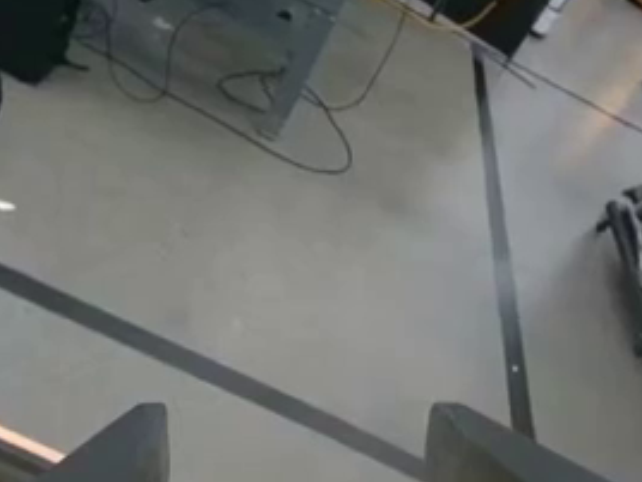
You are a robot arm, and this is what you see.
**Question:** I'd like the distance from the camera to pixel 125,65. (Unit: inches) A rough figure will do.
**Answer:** 101 in

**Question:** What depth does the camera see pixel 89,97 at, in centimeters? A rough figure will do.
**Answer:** 233 cm

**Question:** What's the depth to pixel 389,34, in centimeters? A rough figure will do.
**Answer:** 404 cm

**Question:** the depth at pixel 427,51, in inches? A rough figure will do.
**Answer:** 162 in

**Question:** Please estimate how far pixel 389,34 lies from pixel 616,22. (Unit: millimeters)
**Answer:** 2121 mm

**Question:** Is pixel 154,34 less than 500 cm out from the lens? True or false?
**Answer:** true

